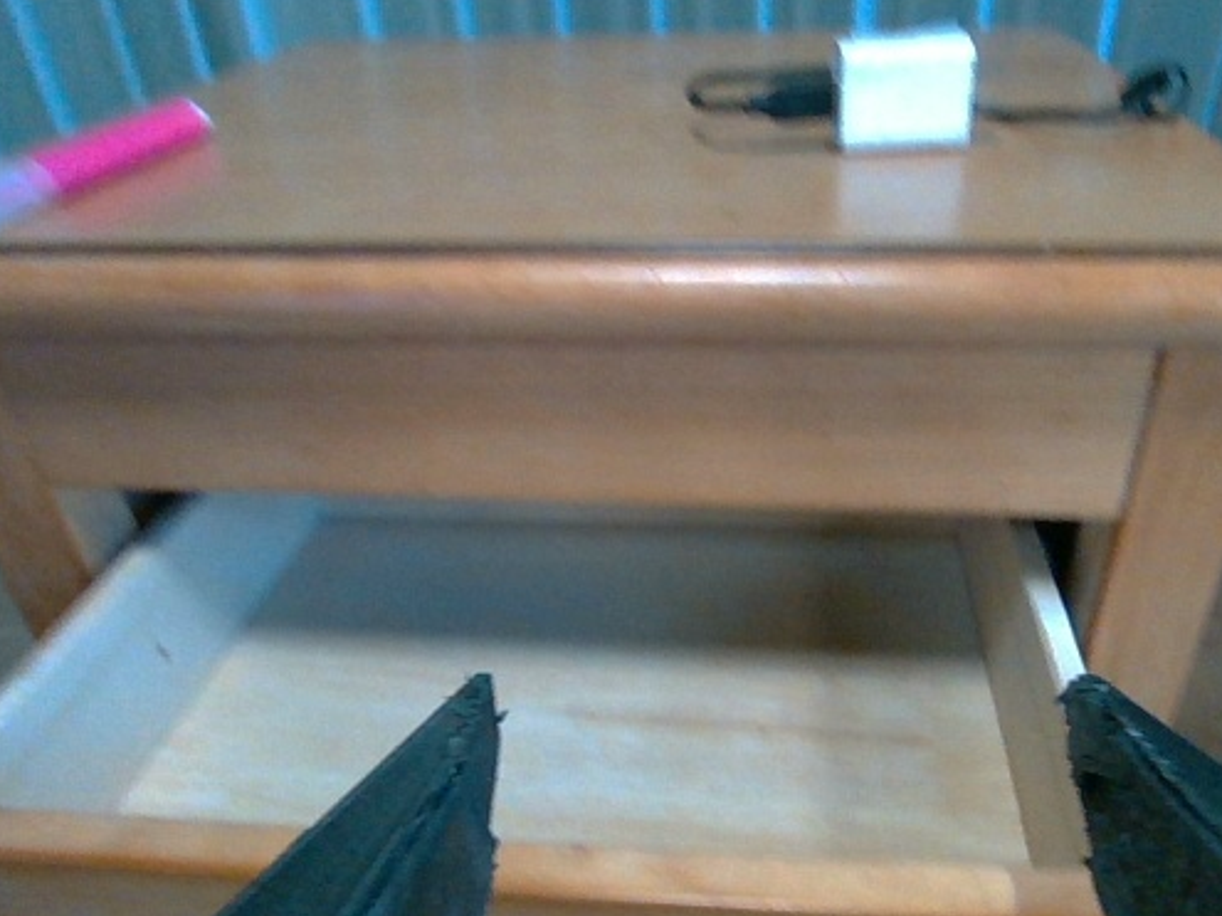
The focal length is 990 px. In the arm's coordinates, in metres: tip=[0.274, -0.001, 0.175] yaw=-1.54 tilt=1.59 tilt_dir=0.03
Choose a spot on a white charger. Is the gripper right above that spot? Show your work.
White charger: pixel (902, 85)
Where the gripper would land: below the image
Error right in the image ≈ 0.069 m
Error up in the image ≈ 0.300 m
Image right, in the arm's axes = (cos(yaw), sin(yaw)) = (cos(-1.54), sin(-1.54)) = (0.031, -1.000)
Image up, in the arm's axes = (-sin(yaw), cos(yaw)) = (1.000, 0.031)
Move = error right * image right + error up * image up = 0.069 * (0.031, -1.000) + 0.300 * (1.000, 0.031) = (0.302, -0.060) m
Goal = tip + move = (0.274, -0.001) + (0.302, -0.060) = (0.576, -0.061) m
Distance to move = sqrt(0.302^2 + (-0.060)^2) = 0.308 m
Lined up (within 0.02 m)? 0.308 >= 0.02, so no
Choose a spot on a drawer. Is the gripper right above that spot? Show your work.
Drawer: pixel (95, 667)
Where the gripper would land: below the image
Error right in the image ≈ -0.232 m
Error up in the image ≈ 0.200 m
Image right, in the arm's axes = (cos(yaw), sin(yaw)) = (cos(-1.54), sin(-1.54)) = (0.031, -1.000)
Image up, in the arm's axes = (-sin(yaw), cos(yaw)) = (1.000, 0.031)
Move = error right * image right + error up * image up = -0.232 * (0.031, -1.000) + 0.200 * (1.000, 0.031) = (0.193, 0.238) m
Goal = tip + move = (0.274, -0.001) + (0.193, 0.238) = (0.467, 0.237) m
Distance to move = sqrt(0.193^2 + 0.238^2) = 0.306 m
Lined up (within 0.02 m)? 0.306 >= 0.02, so no
